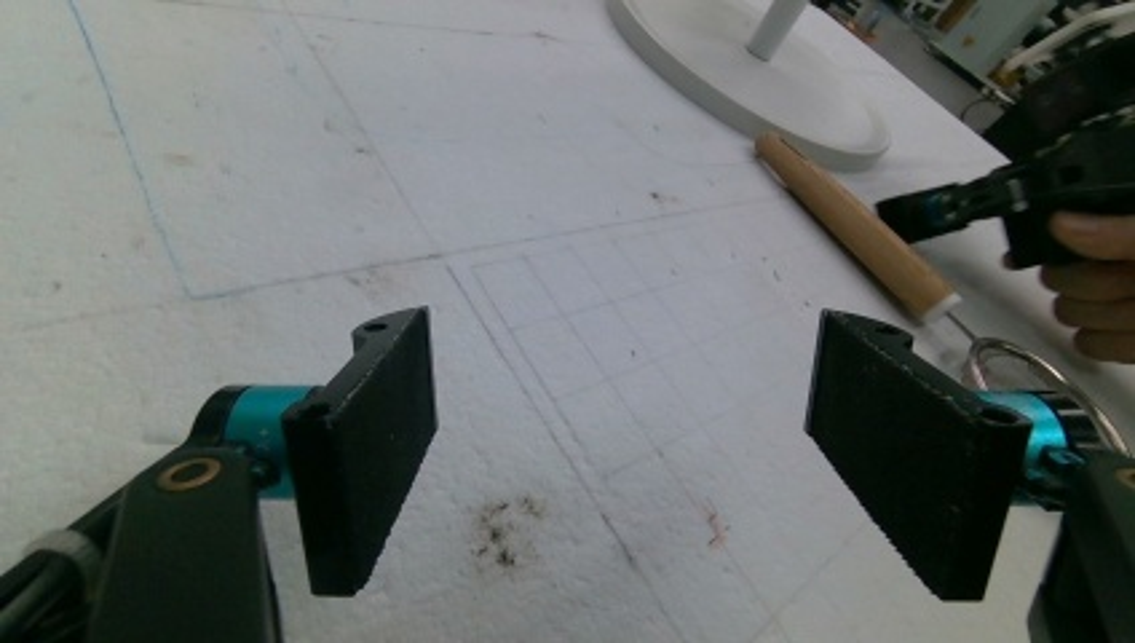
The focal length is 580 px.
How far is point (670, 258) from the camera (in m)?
0.216
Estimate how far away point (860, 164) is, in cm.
34.7
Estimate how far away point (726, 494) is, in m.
0.158
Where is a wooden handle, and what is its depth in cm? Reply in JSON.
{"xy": [916, 285], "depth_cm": 25.2}
